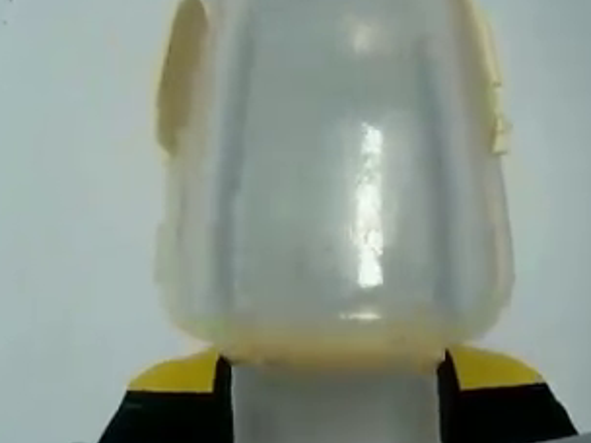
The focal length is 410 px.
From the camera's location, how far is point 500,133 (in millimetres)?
187

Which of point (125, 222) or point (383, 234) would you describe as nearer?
point (383, 234)

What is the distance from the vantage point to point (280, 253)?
18.0 centimetres

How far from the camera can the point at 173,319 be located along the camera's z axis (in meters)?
0.191

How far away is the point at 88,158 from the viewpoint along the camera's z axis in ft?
0.718

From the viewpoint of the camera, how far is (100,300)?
7.82 inches

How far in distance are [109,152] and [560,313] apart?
0.825ft

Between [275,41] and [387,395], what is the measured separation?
0.610 feet

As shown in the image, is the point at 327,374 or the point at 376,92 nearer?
the point at 327,374

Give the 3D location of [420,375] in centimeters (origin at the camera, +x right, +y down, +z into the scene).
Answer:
(5.3, 6.9, 16.7)

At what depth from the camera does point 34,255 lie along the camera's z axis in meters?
0.210

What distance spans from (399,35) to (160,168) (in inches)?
5.75

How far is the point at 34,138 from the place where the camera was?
23.0 cm

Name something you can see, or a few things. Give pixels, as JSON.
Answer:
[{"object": "clear container", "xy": [337, 133]}]

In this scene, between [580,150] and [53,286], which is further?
[53,286]

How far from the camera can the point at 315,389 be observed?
17.3cm

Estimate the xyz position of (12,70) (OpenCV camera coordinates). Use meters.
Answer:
(-0.225, -0.106, 0.251)

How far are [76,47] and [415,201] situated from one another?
245 millimetres
